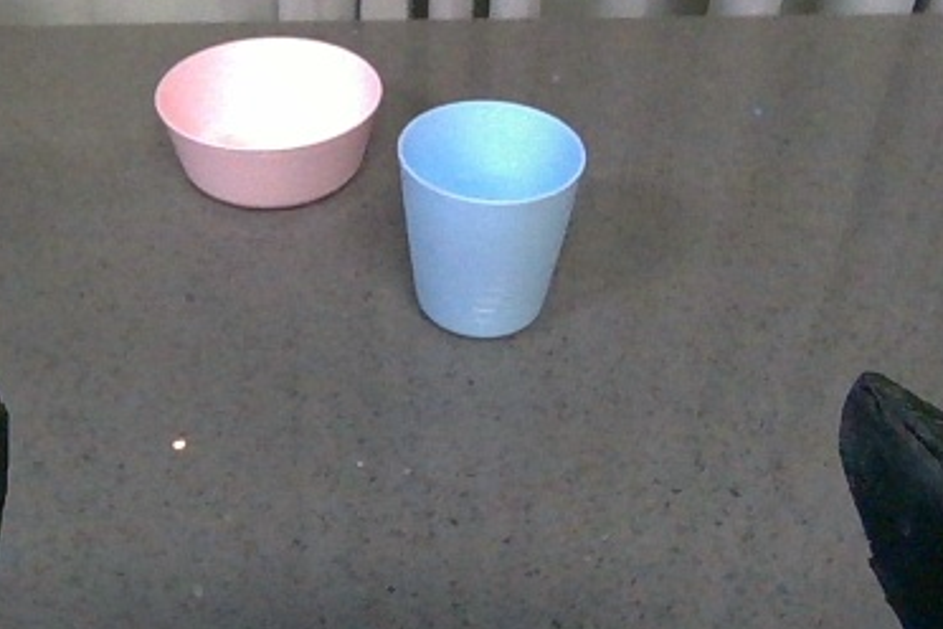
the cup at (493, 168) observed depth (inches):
18.0
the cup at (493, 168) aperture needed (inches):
2.6
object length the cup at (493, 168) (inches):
4.0
